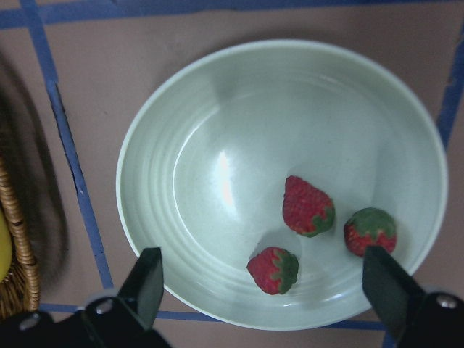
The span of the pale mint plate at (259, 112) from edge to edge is 19.2 cm.
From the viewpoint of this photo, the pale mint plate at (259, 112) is 19.6 cm away.
